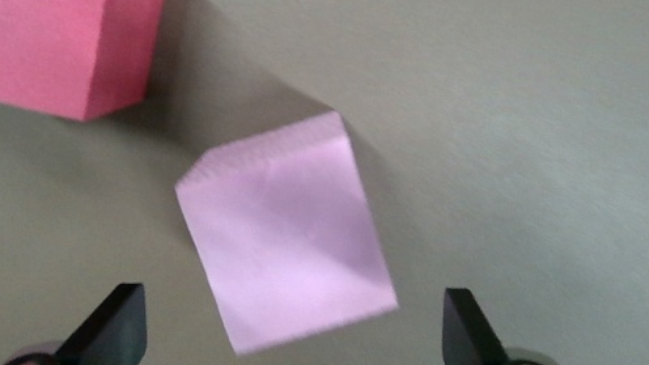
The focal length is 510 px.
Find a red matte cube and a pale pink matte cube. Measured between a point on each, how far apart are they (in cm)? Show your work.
Red matte cube: at (24, 0), depth ≈ 15.1 cm
Pale pink matte cube: at (287, 229), depth ≈ 16.2 cm
Difference across the image ≈ 10.6 cm
Depth difference = 16.2 − 15.1 = 1.1 cm
Total distance = √(difference across the image² + depth difference²) = √(10.6² + 1.1²) = 10.7 cm
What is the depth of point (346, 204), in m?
0.161
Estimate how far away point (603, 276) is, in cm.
24.2
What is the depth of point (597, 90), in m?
0.226
